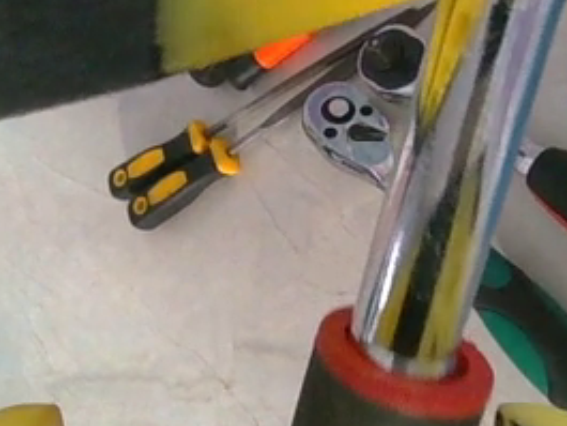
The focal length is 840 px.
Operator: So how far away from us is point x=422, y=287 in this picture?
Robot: 8.6 cm
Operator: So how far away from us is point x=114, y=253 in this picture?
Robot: 41.8 cm
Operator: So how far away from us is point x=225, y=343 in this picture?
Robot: 36.7 cm
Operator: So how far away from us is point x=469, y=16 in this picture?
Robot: 7.5 cm
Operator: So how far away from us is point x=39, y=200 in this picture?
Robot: 46.2 cm
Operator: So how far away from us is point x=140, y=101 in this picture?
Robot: 41.8 cm
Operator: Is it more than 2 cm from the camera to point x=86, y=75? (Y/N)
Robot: Y
